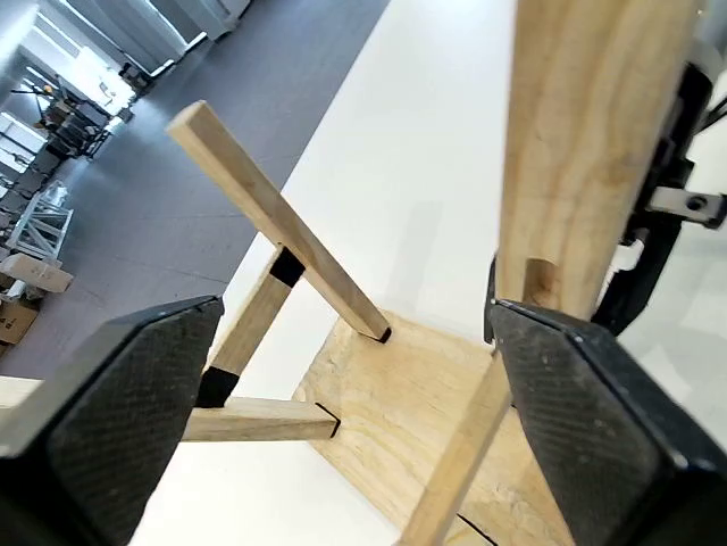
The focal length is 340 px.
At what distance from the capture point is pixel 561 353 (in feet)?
0.231

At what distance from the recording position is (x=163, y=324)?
80mm

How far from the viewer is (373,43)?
0.604m

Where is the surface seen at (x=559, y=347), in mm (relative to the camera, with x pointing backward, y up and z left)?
(-71, -12, -41)

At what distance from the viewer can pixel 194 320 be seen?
0.093 m

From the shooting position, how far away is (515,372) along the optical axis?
9.0 cm

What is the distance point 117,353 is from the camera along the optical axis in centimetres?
7.7

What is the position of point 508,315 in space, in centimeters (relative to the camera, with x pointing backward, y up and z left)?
(-9.1, -0.7, -3.9)

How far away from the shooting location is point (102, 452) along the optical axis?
88 millimetres

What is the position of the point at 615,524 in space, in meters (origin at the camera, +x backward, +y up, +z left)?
(-0.060, -0.041, -0.044)

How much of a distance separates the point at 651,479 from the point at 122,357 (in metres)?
0.103

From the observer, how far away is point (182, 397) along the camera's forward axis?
89 mm

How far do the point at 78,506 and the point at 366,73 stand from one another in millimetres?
639

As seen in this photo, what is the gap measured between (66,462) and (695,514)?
125mm

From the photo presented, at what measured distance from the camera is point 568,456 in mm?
70
